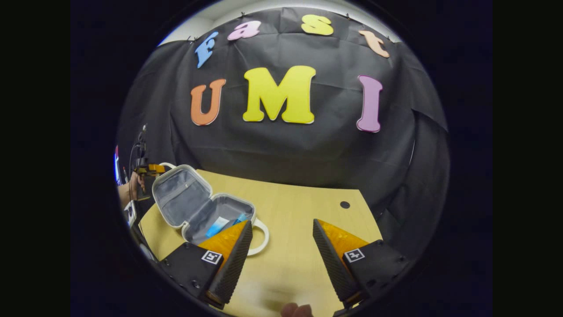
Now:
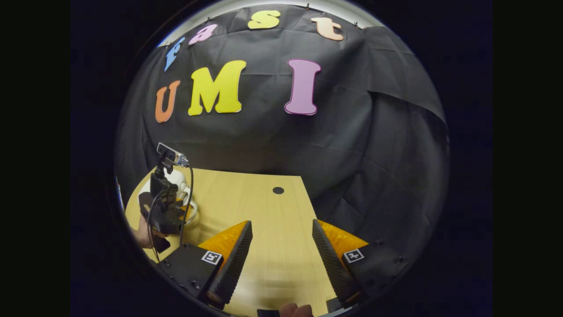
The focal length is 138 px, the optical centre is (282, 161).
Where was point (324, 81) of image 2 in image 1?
[385, 99]
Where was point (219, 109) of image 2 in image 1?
[287, 118]
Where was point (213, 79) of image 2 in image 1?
[277, 83]
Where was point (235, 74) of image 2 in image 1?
[305, 81]
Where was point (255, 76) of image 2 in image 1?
[324, 86]
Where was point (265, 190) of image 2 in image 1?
[333, 205]
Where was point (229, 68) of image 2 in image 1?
[296, 73]
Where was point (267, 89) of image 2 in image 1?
[340, 103]
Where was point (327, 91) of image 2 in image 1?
[386, 109]
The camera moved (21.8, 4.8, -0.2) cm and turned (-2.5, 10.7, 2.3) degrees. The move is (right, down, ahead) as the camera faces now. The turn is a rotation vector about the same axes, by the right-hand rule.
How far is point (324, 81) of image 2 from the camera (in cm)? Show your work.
Match in image 1: (385, 99)
Lens distortion: too large to triangulate
Depth by eye: about 58.3 cm
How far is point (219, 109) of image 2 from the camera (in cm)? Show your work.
Match in image 1: (287, 118)
Lens distortion: too large to triangulate
Depth by eye: about 60.9 cm
